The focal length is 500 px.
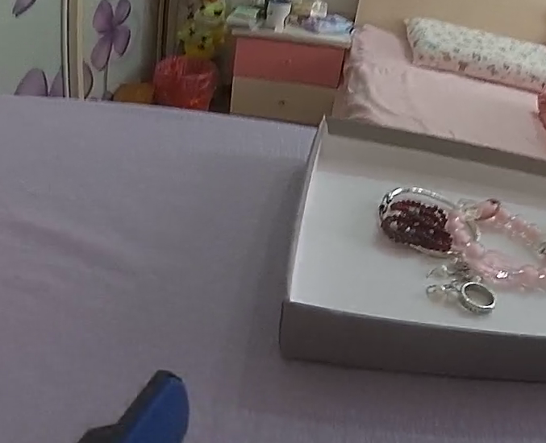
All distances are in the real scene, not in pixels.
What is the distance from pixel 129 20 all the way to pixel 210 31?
1.155 feet

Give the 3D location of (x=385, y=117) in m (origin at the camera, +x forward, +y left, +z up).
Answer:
(1.276, -0.294, 0.280)

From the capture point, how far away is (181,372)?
0.211 metres

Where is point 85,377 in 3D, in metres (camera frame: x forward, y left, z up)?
(0.204, 0.087, -0.067)

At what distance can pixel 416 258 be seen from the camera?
11.25 inches

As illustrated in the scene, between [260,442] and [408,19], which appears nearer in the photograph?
[260,442]

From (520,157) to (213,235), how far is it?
0.814 feet

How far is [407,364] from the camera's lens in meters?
0.211

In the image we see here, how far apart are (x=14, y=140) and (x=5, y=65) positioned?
950 millimetres

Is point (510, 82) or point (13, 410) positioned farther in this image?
point (510, 82)

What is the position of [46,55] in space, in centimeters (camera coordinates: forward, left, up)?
(130.5, 69.5, 48.1)

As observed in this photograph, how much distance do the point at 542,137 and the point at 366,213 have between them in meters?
1.256

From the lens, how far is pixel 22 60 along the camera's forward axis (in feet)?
3.915

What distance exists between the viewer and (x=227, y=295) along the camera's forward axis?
254mm

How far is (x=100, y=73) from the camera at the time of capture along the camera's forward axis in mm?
1671

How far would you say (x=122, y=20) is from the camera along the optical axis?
174.2 cm

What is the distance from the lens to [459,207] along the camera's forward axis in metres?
0.323

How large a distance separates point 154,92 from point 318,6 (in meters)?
0.746

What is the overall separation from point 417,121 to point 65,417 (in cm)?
123.7

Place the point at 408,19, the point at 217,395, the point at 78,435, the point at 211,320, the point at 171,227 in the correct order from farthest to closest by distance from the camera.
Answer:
the point at 408,19 > the point at 171,227 > the point at 211,320 > the point at 217,395 > the point at 78,435

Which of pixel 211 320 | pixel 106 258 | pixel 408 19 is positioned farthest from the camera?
pixel 408 19

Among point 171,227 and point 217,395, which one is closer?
point 217,395

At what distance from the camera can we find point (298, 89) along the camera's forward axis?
194.2 centimetres
